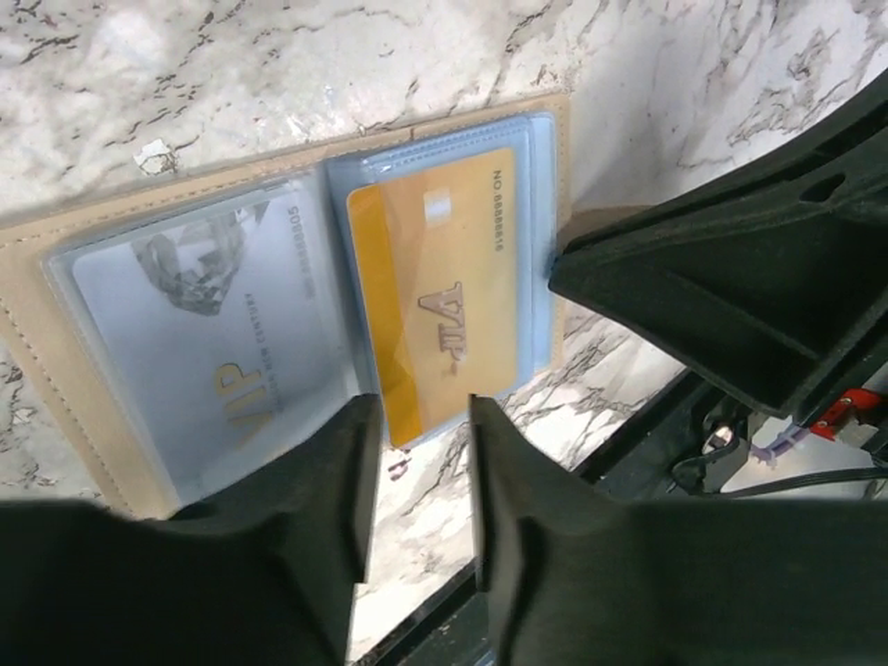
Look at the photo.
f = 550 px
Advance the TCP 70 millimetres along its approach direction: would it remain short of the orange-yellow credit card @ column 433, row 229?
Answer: no
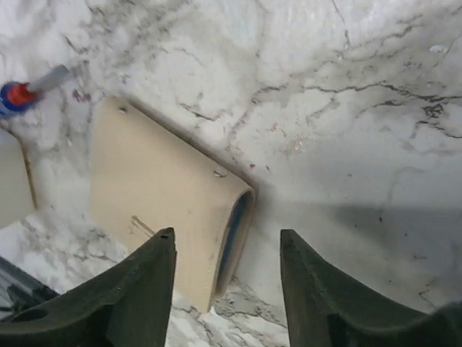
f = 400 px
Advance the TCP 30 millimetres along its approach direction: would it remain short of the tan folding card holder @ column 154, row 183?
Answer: yes
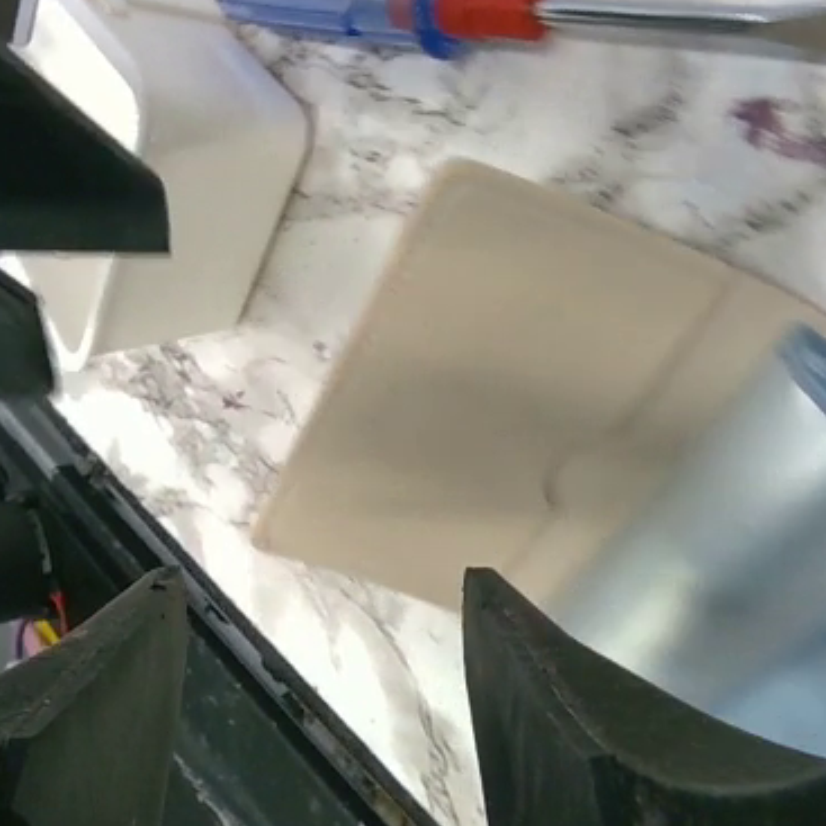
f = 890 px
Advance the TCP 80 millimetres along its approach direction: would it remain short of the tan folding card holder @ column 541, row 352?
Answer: no
